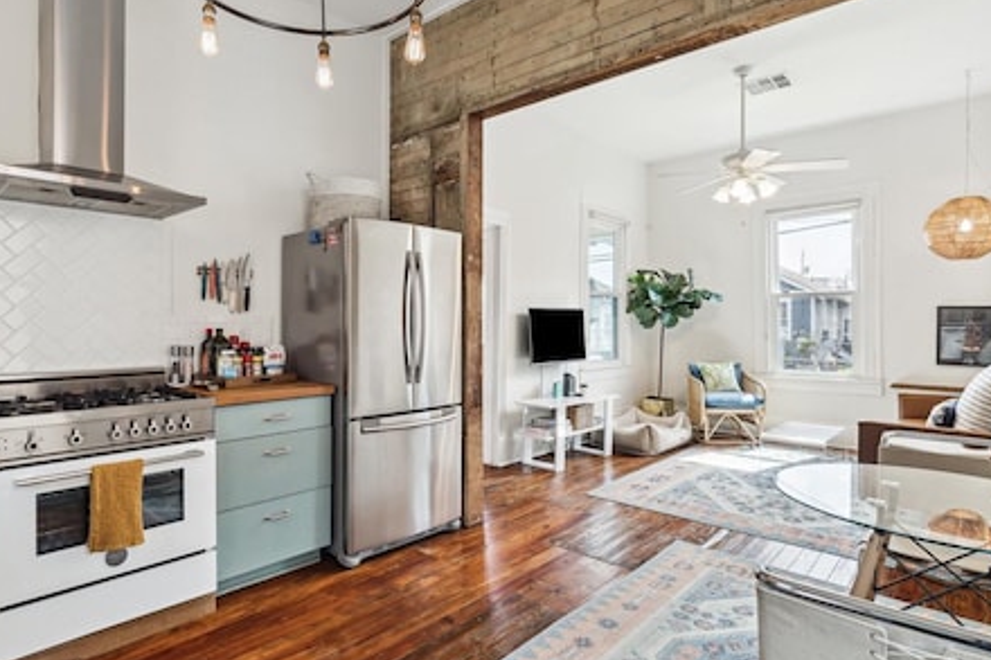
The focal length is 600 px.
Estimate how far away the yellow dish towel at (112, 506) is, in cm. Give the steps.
Endpoints: (115, 462), (115, 553)
True size ≈ 34.7 cm
Size in the image = 553 − 462 = 91 px
Depth = focal length × true size / size in the image = 600 × 34.7 / 91 = 228.8 cm
